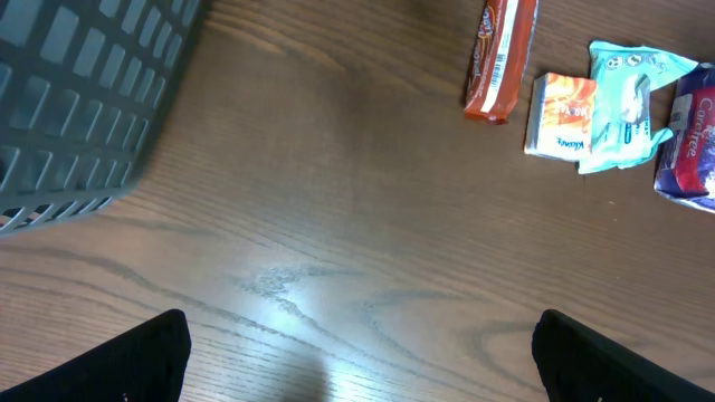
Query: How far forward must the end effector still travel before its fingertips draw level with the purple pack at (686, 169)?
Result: 235 millimeters
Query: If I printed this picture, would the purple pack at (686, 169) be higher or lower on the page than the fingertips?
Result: higher
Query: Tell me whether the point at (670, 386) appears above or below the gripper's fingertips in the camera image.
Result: below
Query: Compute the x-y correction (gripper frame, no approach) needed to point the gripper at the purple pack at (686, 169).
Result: 295 millimeters right and 44 millimeters down
